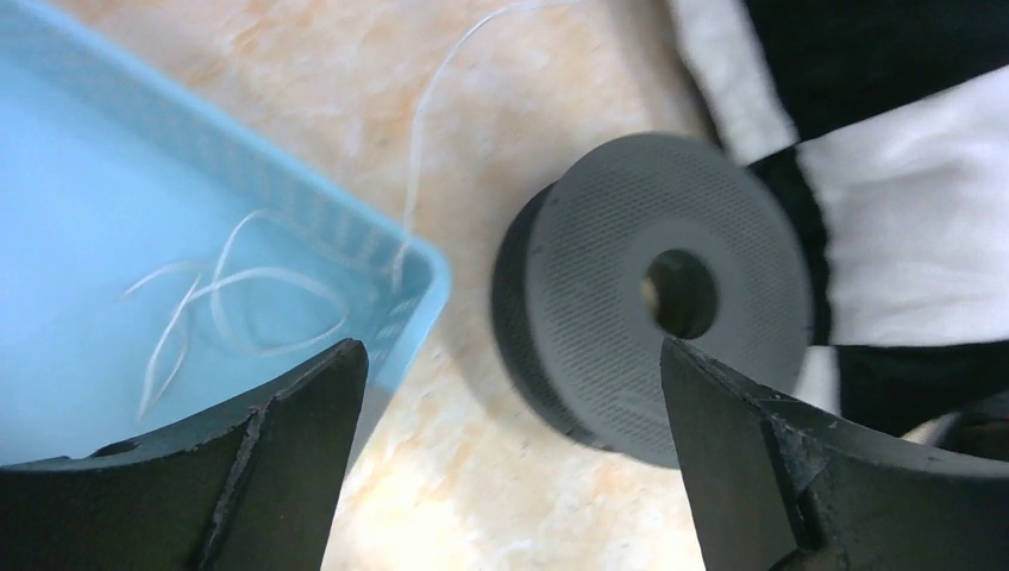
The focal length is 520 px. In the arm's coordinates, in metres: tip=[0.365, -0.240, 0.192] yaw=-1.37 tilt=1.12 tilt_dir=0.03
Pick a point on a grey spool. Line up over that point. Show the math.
Grey spool: pixel (657, 213)
Spot straight below the gripper: (418, 378)
Offset right in the image ≈ 0.128 m
Offset up in the image ≈ 0.095 m
Image right, in the arm's axes = (cos(yaw), sin(yaw)) = (cos(-1.37), sin(-1.37)) = (0.199, -0.980)
Image up, in the arm's axes = (-sin(yaw), cos(yaw)) = (0.980, 0.199)
Move = offset right × image right + offset up × image up = 0.128 × (0.199, -0.980) + 0.095 × (0.980, 0.199) = (0.119, -0.107) m
New position = tip + move = (0.365, -0.240) + (0.119, -0.107) = (0.484, -0.347) m
Length of the move = √(0.119² + (-0.107)²) = 0.160 m
Already lined up (within 0.02 m)? 0.160 ≥ 0.02, so no
